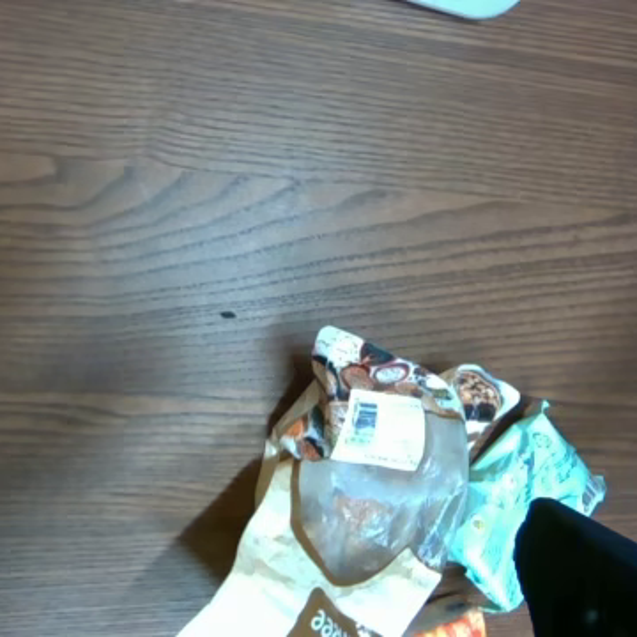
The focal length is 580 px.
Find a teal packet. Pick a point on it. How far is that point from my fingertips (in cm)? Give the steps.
Where the fingertips would meet: pixel (233, 524), depth ≈ 9.5 cm
Teal packet: pixel (529, 468), depth ≈ 34.8 cm
Forward = object depth - fingertip depth = 34.8 - 9.5 = 25.3 cm
Right of the fingertips ≈ 17.8 cm
Down from the fingertips ≈ 5.6 cm
Distance = sqrt(forward^2 + right^2 + down^2) = sqrt(25.3^2 + 17.8^2 + 5.6^2) = 31.4 cm
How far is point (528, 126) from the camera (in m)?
0.359
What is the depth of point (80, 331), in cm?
30.5
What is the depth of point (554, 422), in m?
0.375
